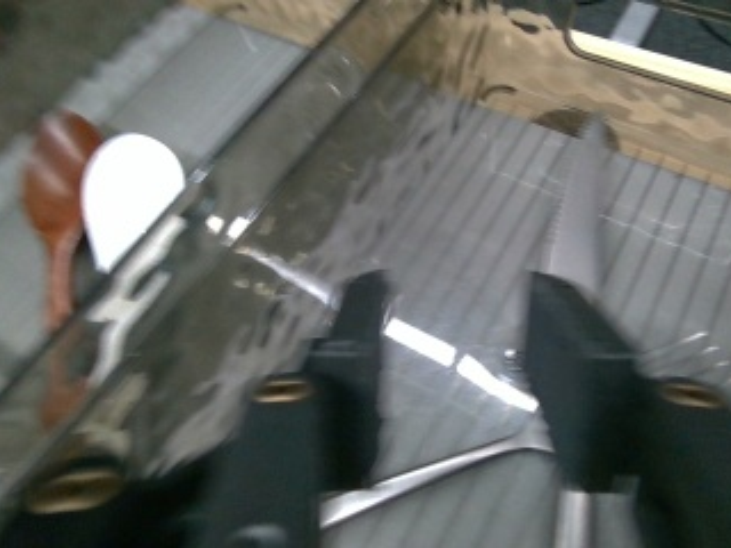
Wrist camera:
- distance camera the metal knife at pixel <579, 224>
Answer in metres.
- 0.200 meters.
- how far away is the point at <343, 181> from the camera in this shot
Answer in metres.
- 0.169 meters.
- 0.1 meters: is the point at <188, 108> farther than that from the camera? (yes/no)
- Yes.
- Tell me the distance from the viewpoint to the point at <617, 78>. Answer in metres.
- 0.203 meters.
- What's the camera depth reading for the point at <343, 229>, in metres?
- 0.184 meters.
